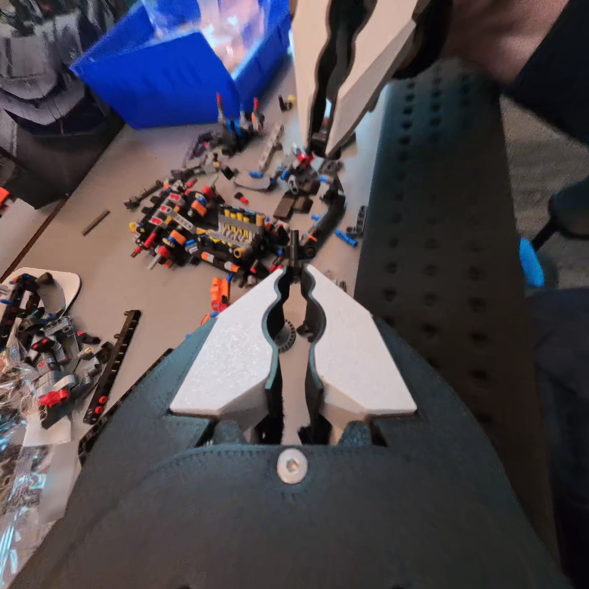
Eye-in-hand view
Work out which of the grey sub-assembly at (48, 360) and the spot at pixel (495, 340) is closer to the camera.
spot at pixel (495, 340)

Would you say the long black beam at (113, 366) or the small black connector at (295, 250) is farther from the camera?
long black beam

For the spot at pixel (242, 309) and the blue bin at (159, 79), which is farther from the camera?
blue bin at (159, 79)

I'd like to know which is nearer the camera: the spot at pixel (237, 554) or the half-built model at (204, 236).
spot at pixel (237, 554)

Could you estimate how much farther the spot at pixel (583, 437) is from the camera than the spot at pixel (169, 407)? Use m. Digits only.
0.113

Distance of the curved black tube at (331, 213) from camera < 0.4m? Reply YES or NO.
YES.

